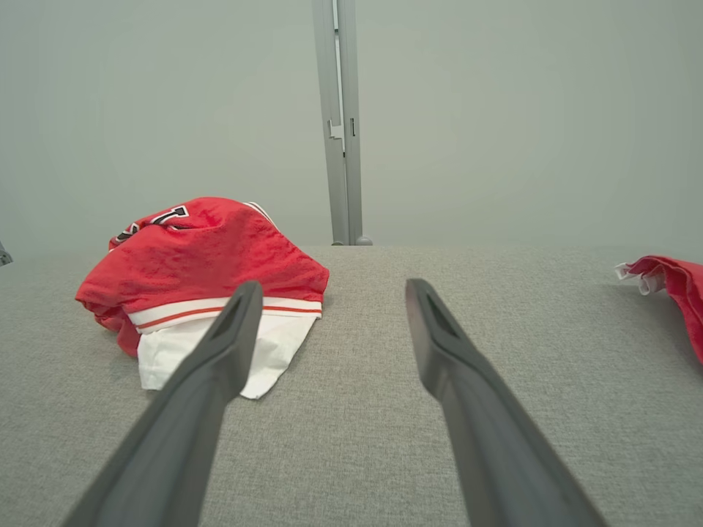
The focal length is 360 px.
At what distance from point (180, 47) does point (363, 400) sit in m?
0.771

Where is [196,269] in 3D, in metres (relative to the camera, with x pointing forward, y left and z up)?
(0.285, 0.126, -0.005)

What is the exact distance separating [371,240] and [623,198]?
0.508m

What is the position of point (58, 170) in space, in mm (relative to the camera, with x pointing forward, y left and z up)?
(829, 730, 232)

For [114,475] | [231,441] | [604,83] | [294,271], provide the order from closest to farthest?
[114,475]
[231,441]
[294,271]
[604,83]

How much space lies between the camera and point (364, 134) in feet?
2.441

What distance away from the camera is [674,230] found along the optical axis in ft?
2.508

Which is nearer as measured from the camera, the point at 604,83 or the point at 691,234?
the point at 604,83

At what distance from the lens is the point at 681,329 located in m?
0.319

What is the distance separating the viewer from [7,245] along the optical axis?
94.5 cm

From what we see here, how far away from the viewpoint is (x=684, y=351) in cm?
29.5

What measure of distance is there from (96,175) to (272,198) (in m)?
0.448

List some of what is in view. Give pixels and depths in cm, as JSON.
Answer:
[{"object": "garment", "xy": [203, 255], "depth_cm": 28.5}]

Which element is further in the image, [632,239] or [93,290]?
[632,239]

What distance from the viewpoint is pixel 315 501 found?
7.96 inches

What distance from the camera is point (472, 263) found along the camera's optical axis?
443mm

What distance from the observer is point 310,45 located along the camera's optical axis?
67.4cm

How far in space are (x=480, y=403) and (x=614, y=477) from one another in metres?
0.208
